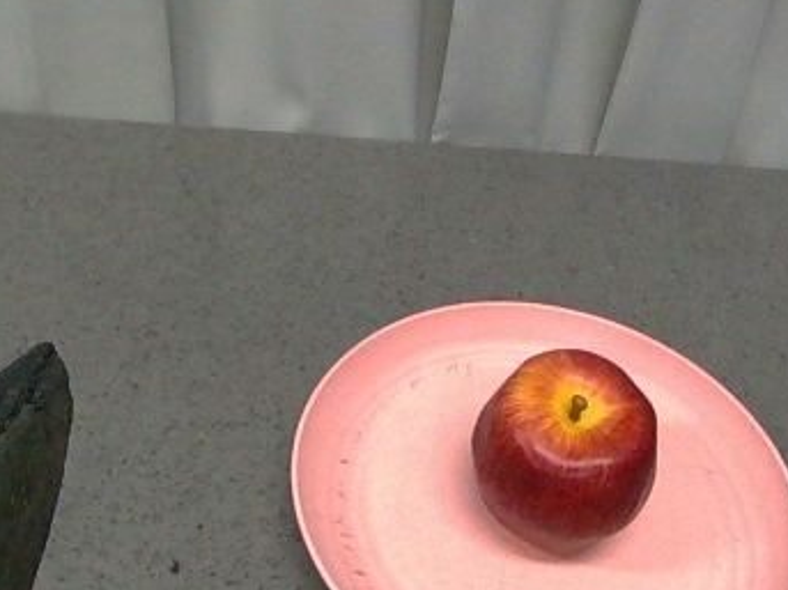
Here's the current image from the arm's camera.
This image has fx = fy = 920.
The true width of the apple at (566, 439) is 8 cm.
